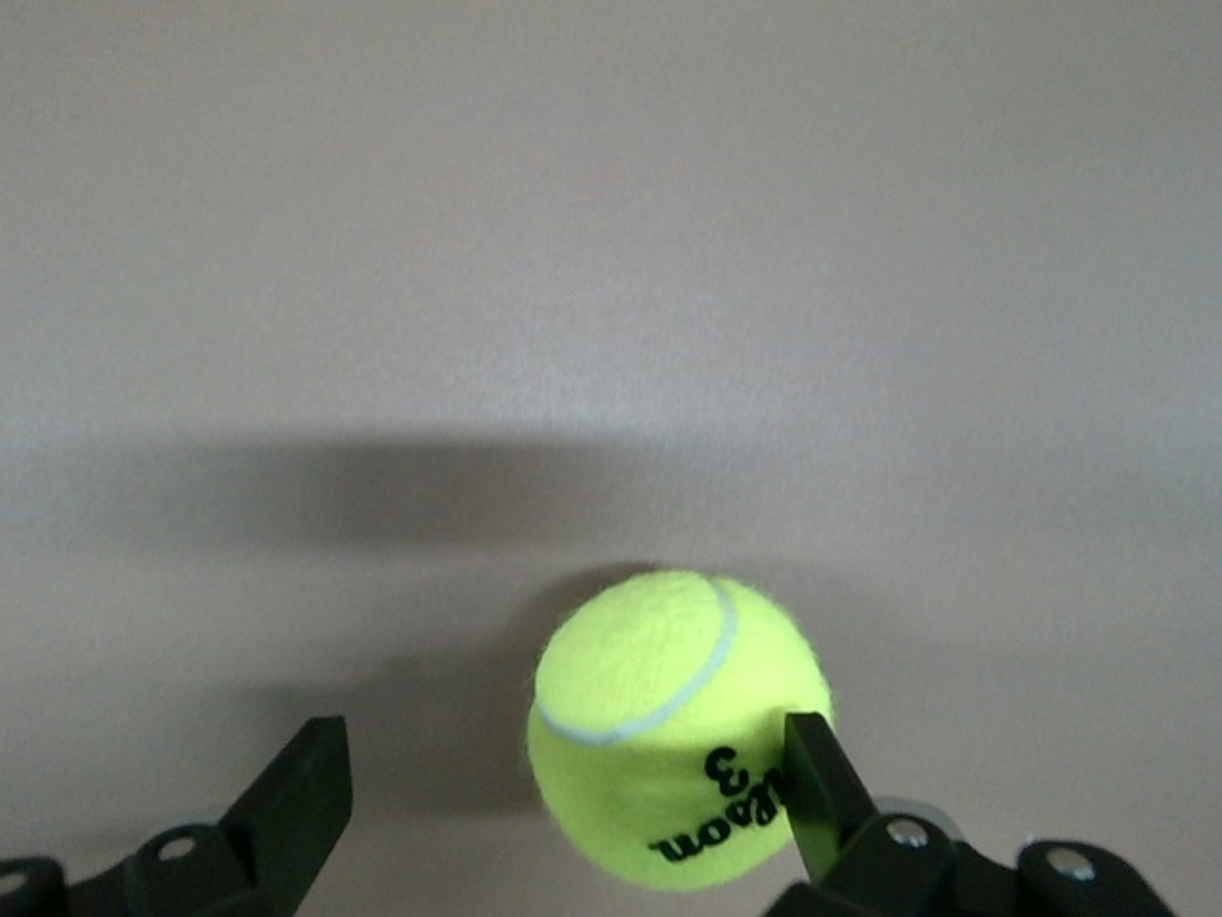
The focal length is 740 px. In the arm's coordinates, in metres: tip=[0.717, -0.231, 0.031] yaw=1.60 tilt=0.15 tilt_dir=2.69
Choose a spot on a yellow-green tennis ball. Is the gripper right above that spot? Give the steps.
Yellow-green tennis ball: at (669, 686)
Spot straight below the gripper: (567, 730)
Error right in the picture ≈ 0.020 m
Error up in the picture ≈ 0.013 m
Picture right, in the arm's axes = (cos(yaw), sin(yaw)) = (cos(1.60), sin(1.60)) = (-0.029, 1.000)
Picture up, in the arm's axes = (-sin(yaw), cos(yaw)) = (-1.000, -0.029)
Move = error right × picture right + error up × picture up = 0.020 × (-0.029, 1.000) + 0.013 × (-1.000, -0.029) = (-0.014, 0.020) m
Target = tip + move = (0.717, -0.231) + (-0.014, 0.020) = (0.703, -0.211) m
Length of the move = √((-0.014)² + 0.020²) = 0.024 m
Lined up (within 0.02 m)? 0.024 ≥ 0.02, so no
